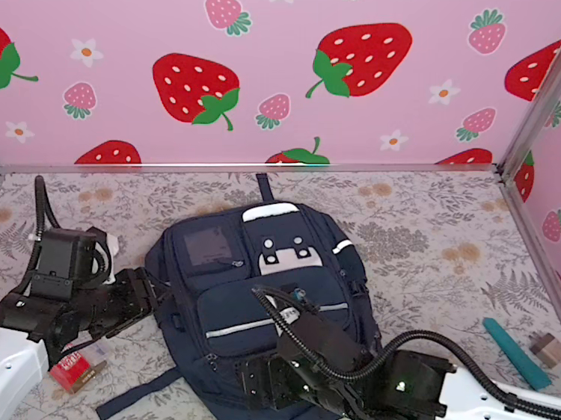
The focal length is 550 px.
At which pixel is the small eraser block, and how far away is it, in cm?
(552, 351), 93.4 cm
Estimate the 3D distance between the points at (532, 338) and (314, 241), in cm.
41.6
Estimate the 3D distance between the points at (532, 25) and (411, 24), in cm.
22.9
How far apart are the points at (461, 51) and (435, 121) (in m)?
0.168
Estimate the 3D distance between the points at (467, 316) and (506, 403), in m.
0.551
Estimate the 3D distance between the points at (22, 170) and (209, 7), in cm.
57.1
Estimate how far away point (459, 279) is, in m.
1.057
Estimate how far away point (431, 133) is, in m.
1.209
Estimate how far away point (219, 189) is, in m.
1.210
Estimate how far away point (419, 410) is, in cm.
51.4
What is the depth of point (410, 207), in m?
1.180
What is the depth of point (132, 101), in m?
1.147
